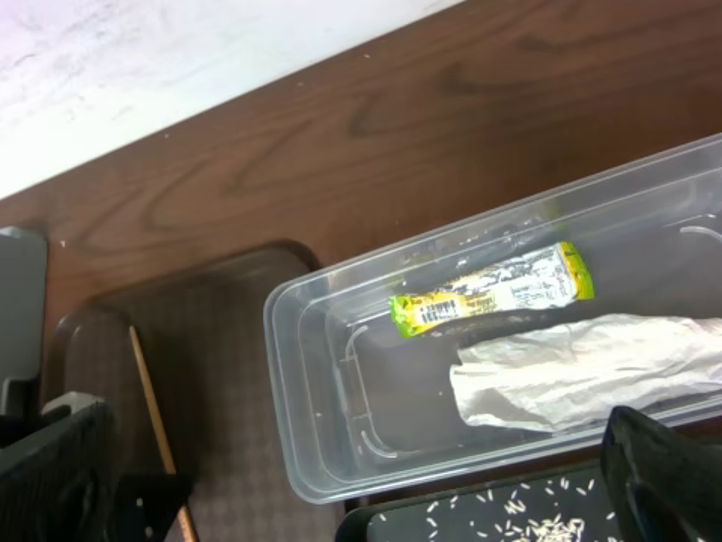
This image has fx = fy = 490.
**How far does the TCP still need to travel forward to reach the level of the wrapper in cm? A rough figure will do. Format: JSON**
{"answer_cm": 23}

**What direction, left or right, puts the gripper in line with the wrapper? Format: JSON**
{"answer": "right"}

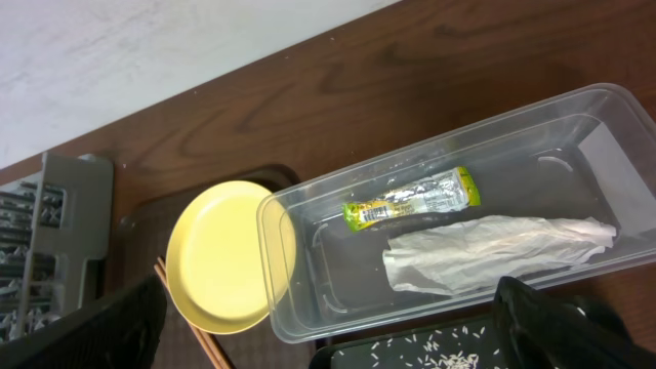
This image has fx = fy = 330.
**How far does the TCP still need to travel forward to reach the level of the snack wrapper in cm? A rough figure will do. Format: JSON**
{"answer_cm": 23}

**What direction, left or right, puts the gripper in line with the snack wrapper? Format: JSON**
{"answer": "right"}

